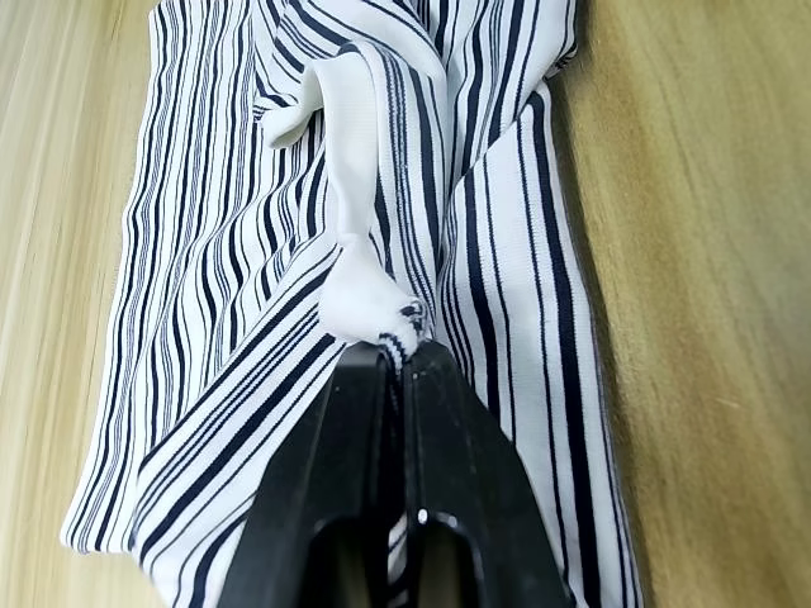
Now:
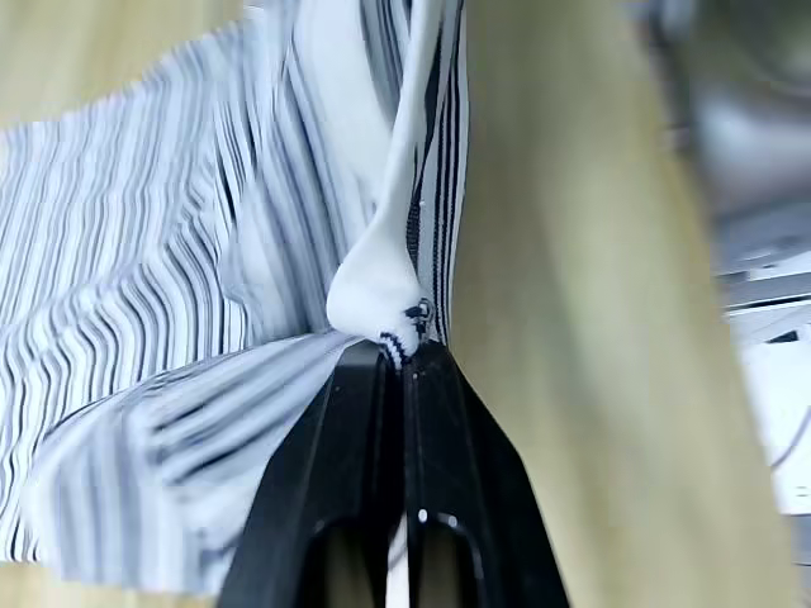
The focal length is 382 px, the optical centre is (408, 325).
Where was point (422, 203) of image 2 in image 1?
moved
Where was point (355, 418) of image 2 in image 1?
on the gripper
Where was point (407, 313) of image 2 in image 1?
moved
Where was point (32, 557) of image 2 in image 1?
hidden
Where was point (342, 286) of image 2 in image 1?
moved
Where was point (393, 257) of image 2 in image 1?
moved
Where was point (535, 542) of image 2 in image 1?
on the gripper
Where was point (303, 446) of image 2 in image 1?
on the gripper
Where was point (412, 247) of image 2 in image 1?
moved
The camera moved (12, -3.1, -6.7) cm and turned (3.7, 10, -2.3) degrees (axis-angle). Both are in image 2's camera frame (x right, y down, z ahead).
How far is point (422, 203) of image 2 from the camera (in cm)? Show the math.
Match in image 1: it moved, so can't triangulate
Depth ≈ 10.4 cm
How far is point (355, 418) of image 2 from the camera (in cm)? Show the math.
Match in image 1: it moves with the camera, so can't triangulate
Depth ≈ 6.3 cm
